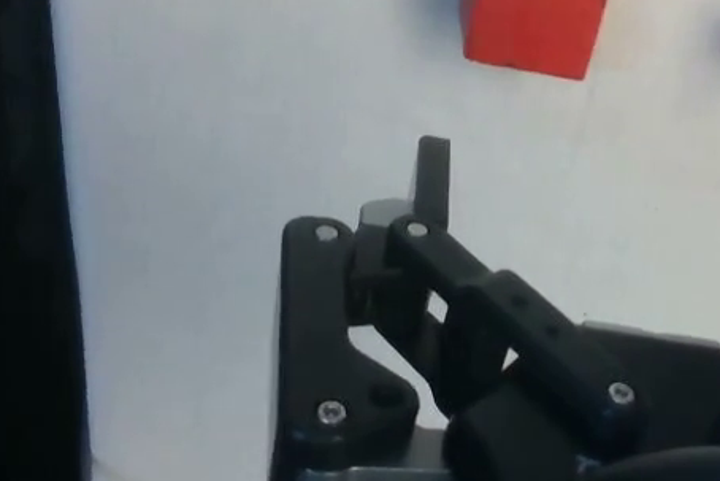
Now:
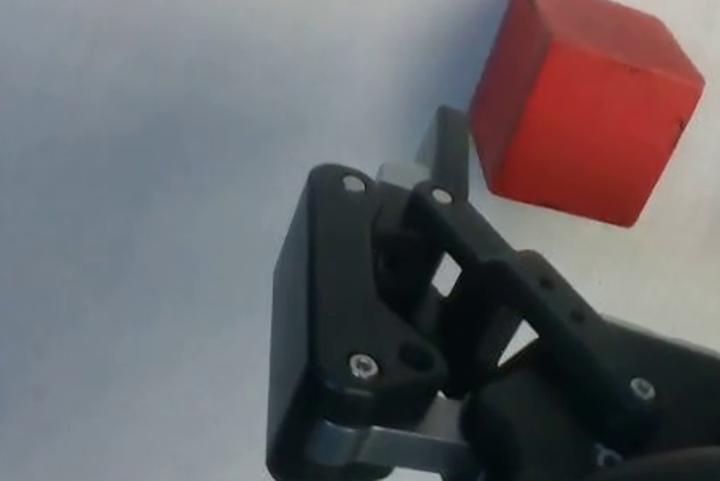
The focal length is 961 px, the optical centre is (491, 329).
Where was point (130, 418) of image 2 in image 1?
[237, 280]
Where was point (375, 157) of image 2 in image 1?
[392, 50]
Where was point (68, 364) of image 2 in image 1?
[187, 236]
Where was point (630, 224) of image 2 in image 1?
[581, 77]
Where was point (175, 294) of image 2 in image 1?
[257, 174]
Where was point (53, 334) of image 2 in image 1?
[172, 212]
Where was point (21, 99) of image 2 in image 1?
[130, 25]
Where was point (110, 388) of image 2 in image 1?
[219, 255]
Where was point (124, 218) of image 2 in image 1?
[213, 114]
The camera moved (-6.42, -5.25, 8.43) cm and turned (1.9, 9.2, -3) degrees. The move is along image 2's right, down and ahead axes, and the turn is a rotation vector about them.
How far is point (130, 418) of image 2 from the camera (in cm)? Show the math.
Match in image 1: (237, 280)
Lens distortion: small
With the camera's turn undone = (237, 280) rotated by (-1.9, -9.2, 3) degrees = (66, 292)
Disparity in y = 292 - 418 = -126 px
Pixels from centre = 292 - 329 = -37 px
Depth = (focal length * move down - pixels from centre * move ahead) / disparity = (961 * (-5.25) - (-37) * 8.43) / (-126) = (-5045.25 - (-311.91)) / (-126) = -4733.34 / (-126) = 37.6 cm
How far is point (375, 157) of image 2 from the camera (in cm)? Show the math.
Match in image 1: (392, 50)
Lens distortion: small
With the camera's turn undone = (392, 50) rotated by (-1.9, -9.2, 3) degrees = (248, 68)
Disparity in x = 248 - 375 = -127 px
Pixels from centre = 248 - 491 = -243 px
Depth = (focal length * move right - pixels from centre * move ahead) / disparity = (961 * (-6.42) - (-243) * 8.43) / (-127) = (-6169.62 - (-2048.49)) / (-127) = -4121.13 / (-127) = 32.4 cm
